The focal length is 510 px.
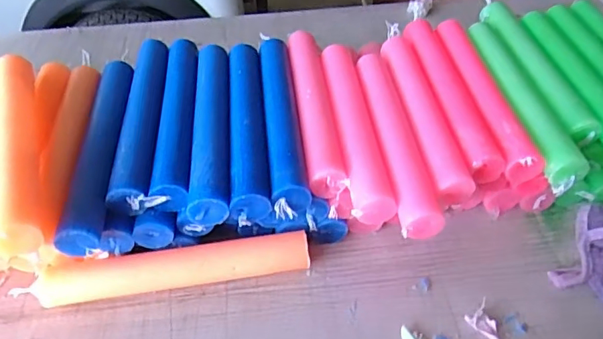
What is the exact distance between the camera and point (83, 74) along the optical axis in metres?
0.457

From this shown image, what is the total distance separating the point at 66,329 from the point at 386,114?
0.946 ft

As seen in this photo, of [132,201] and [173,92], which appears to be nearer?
[132,201]

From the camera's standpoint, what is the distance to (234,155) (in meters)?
0.385

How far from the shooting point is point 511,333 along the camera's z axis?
0.353 meters

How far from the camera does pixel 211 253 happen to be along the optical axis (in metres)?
0.383

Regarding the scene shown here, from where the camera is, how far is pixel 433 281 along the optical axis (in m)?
0.385

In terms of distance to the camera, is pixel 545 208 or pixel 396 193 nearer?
pixel 396 193

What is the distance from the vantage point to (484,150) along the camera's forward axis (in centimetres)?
37.3

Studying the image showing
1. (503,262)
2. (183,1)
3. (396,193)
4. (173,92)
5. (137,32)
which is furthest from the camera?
(183,1)

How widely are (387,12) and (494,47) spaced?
21.6 centimetres

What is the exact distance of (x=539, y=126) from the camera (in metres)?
0.390

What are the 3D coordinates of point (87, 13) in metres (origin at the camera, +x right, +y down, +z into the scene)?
(-0.561, -0.408, 1.335)

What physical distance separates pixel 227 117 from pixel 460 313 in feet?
0.764

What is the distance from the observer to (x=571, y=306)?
364mm

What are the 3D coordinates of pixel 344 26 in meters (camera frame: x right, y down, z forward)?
(0.054, -0.178, 0.633)

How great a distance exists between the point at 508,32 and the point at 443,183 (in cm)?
21.7

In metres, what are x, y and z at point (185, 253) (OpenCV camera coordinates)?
(-0.087, 0.063, 0.382)

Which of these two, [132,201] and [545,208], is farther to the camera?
[545,208]

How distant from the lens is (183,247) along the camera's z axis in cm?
38.9

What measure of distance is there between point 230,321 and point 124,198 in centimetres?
11.6

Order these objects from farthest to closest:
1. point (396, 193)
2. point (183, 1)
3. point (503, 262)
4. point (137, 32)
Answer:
1. point (183, 1)
2. point (137, 32)
3. point (503, 262)
4. point (396, 193)

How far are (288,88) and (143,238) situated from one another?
17.1 cm
